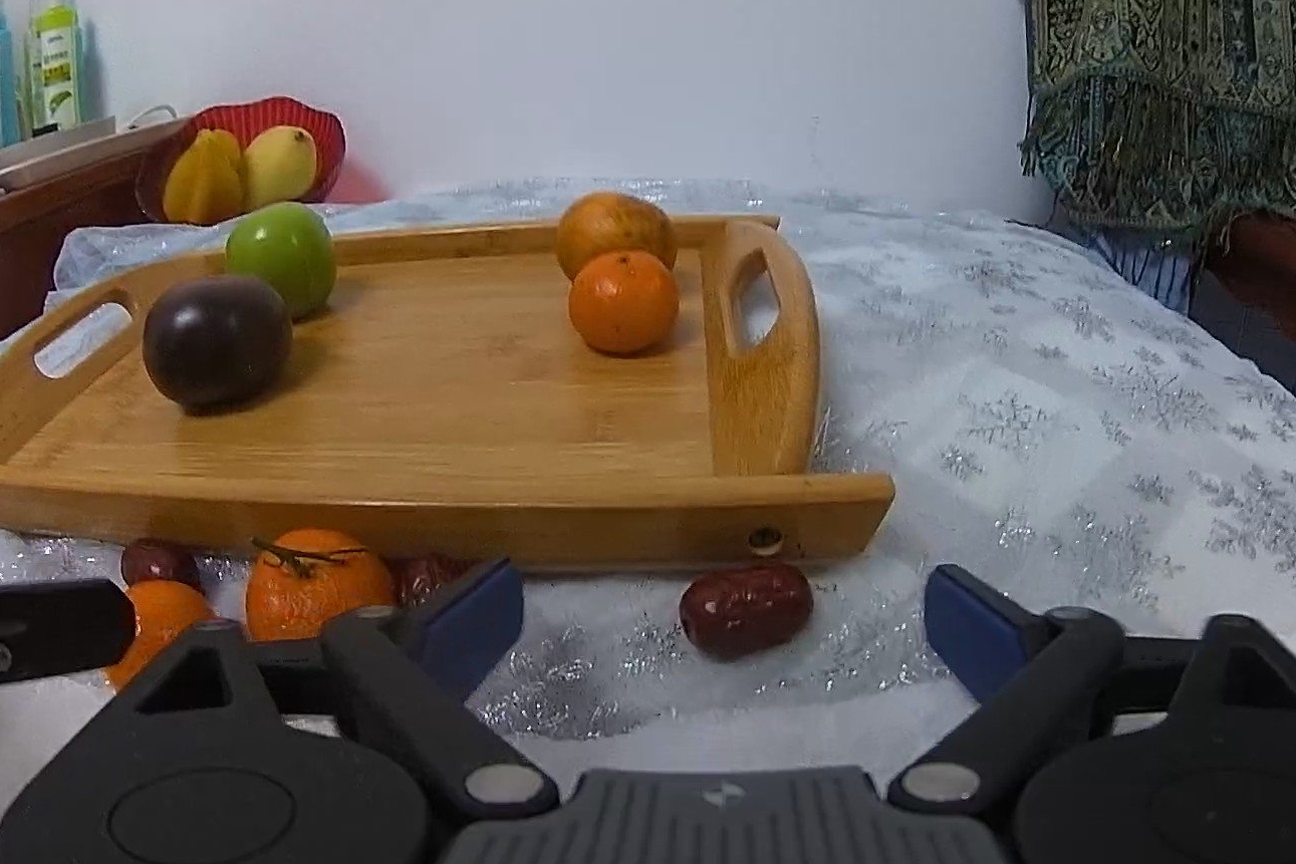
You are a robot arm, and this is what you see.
Query: Which is physically smaller: the red date at (737, 611), or the dark round fruit at (219, 335)?
Result: The red date
Query: Which direction on screen, down or up, brings the red date at (737, 611) to the green apple at (280, 245)?
Result: Up
Query: Should the green apple at (280, 245) be moved right or left so that it lands in the horizontal middle of the photo?
Result: Right
Query: Does the big orange at (625, 294) have a width above 100 mm? (yes/no)
Result: No
Query: Imagine someone sliding the green apple at (280, 245) over to the red date at (737, 611). Right or left, in the image?
Result: Right
Query: right or left: where does the big orange at (625, 294) have to go to get to the dark round fruit at (219, 335)?
Result: Left
Query: If you start at the red date at (737, 611) and move toward the dark round fruit at (219, 335) in the picture, do you go down or up?
Result: Up
Query: To get to the big orange at (625, 294), which way along the depth axis does the red date at (737, 611) move, closer to the camera or farther from it?
Result: Farther
